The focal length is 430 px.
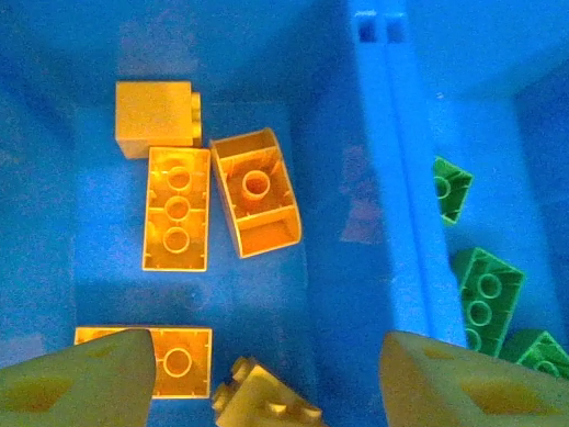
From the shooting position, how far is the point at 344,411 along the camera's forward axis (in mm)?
190

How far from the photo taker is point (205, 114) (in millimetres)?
245

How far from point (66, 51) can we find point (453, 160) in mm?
225

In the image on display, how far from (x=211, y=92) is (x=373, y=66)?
109 mm

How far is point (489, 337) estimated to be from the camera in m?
0.23

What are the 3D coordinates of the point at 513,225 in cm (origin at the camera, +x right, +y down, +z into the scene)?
(14.1, 0.7, 27.0)

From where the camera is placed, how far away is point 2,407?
0.06m

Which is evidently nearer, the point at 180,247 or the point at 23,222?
the point at 23,222

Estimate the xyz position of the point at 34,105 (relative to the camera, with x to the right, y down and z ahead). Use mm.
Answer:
(-110, -47, 179)

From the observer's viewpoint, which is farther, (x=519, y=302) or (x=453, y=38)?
(x=519, y=302)

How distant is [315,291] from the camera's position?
225 mm

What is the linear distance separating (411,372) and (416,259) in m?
0.07

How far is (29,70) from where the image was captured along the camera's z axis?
17.4 cm

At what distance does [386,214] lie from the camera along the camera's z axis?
0.466ft

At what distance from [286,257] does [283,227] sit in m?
0.03

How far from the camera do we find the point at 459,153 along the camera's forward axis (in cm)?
27.3

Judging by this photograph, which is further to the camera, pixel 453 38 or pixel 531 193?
pixel 531 193

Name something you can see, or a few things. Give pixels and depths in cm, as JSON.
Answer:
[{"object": "tilted yellow brick", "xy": [270, 417], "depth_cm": 18.3}]
